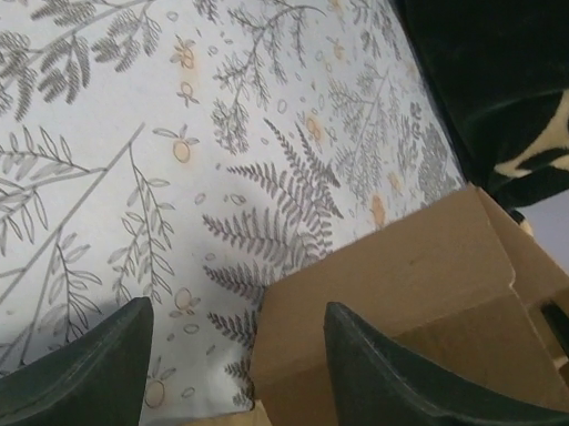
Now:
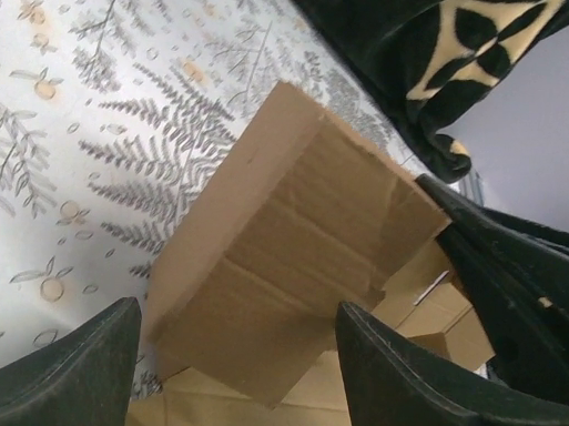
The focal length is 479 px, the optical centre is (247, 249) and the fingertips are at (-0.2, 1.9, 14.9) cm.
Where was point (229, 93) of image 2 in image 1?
[340, 154]
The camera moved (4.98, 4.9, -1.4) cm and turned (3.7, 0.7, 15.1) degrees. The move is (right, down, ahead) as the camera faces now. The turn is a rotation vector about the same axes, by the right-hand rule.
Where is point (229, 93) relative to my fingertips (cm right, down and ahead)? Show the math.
In image 1: (340, 154)
Lens distortion: small
Corrected for the turn = (340, 154) rotated by (-3.7, -0.7, -15.1) degrees = (309, 166)
Disparity in x = 309 − 229 = 80 px
Pixels from centre = 309 − 247 = 62 px
Depth = (focal length × move right − pixels from centre × move ahead) / disparity = (479 × 4.98 − 62 × (-1.4)) / 80 = (2385.42 − (-86.8)) / 80 = 2472.22 / 80 = 30.9 cm
Right of the camera = (x − centre x) × depth / focal length = (229 − 247) × 30.9 / 479 = -1.2 cm
Down from the camera = (y − centre y) × depth / focal length = (93 − 249) × 30.9 / 479 = -10.1 cm
Offset = (right, down, depth) − fingertips = (-1.2, -10.1, 30.9) − (-0.2, 1.9, 14.9) = (-1.0, -12.0, 16.0) cm
If I closed now, would that point be between the fingertips? no
